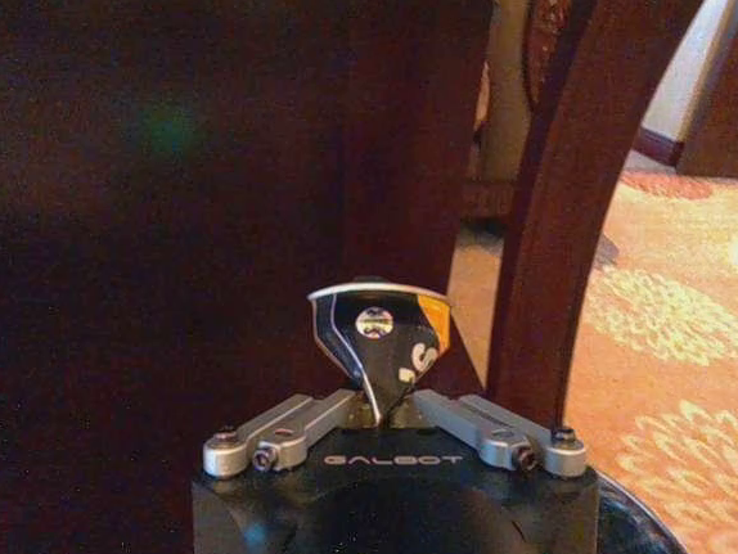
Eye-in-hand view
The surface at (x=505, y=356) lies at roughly 459 millimetres from the camera.
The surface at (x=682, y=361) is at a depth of 943 millimetres.
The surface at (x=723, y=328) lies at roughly 1041 millimetres from the camera.
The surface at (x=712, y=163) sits 1707 millimetres from the camera.
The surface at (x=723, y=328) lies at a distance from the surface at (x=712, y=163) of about 932 millimetres.
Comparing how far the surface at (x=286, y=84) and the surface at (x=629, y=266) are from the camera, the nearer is the surface at (x=286, y=84).
